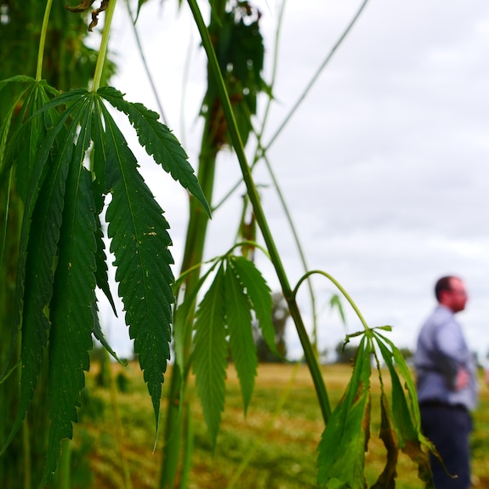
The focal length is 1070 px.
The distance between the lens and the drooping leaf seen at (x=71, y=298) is 335 millimeters.
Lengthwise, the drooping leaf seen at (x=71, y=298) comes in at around 120 millimeters.
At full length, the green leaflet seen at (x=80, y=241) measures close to 121 millimeters.
